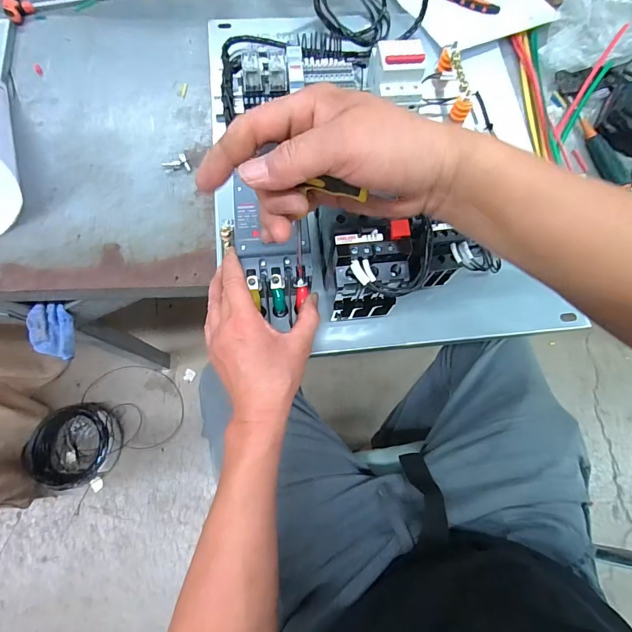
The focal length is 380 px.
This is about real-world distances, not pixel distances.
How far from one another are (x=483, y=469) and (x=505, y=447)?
4.8 centimetres

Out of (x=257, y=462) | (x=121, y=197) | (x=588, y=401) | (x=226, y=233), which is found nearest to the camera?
(x=257, y=462)

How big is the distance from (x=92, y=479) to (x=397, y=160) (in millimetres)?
1052

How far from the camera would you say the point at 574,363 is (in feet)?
3.539

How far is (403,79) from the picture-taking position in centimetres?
46.9

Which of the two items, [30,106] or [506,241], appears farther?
[30,106]

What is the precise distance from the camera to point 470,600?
304 millimetres

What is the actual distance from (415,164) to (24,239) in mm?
476

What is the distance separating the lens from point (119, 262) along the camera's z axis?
1.475 feet

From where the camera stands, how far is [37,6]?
560mm

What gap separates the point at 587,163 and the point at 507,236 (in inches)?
15.45

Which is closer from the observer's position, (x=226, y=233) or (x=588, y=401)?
(x=226, y=233)

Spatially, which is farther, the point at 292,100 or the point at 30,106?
the point at 30,106

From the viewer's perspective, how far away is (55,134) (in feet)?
1.648

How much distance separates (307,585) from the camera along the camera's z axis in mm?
428

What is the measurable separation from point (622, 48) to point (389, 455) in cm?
68.3

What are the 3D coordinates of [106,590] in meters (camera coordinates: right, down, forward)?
(-0.479, 0.628, 0.861)

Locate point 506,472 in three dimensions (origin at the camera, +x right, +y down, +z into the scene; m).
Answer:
(0.249, 0.204, 0.493)

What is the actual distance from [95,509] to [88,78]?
920 millimetres

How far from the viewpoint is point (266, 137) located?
9.31 inches

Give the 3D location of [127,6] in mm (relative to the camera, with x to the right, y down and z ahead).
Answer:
(-287, -473, 576)

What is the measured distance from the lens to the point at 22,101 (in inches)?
20.27

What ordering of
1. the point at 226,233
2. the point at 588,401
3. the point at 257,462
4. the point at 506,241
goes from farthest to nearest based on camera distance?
the point at 588,401
the point at 226,233
the point at 257,462
the point at 506,241
